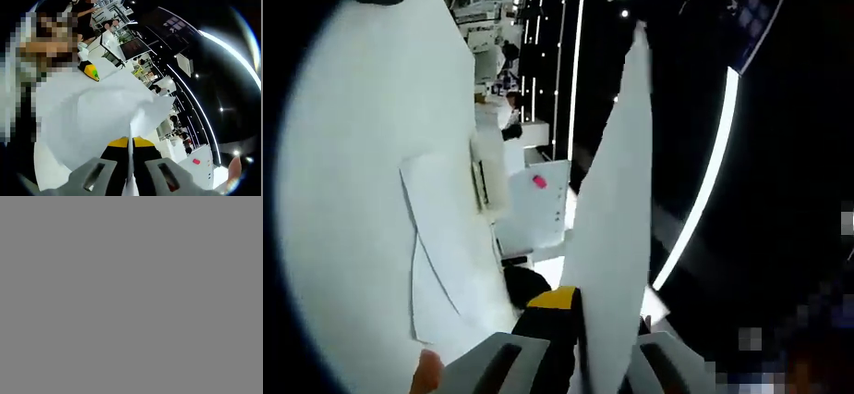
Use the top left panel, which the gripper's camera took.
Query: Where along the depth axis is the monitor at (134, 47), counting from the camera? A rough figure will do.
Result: 68 cm or so.
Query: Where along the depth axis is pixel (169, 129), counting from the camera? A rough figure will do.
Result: 225 cm or so.
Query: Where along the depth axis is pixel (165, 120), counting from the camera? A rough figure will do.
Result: 238 cm or so.
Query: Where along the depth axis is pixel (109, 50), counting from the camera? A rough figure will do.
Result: 51 cm or so.
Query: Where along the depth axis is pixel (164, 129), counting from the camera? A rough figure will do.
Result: 233 cm or so.
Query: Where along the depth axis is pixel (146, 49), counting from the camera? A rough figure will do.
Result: 61 cm or so.
